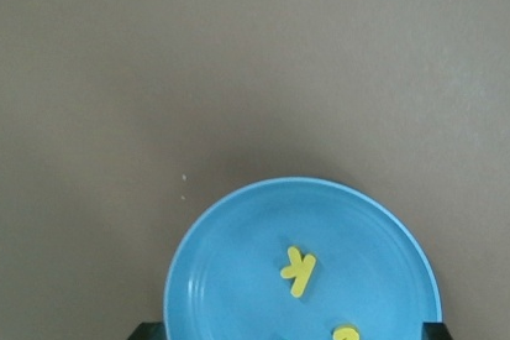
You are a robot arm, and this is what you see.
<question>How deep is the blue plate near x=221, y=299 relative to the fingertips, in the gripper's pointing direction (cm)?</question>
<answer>19.0 cm</answer>
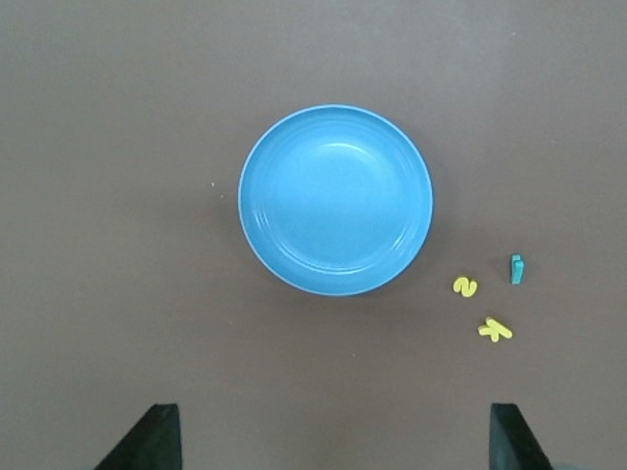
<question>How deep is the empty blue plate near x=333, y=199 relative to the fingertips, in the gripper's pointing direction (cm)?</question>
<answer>39.7 cm</answer>
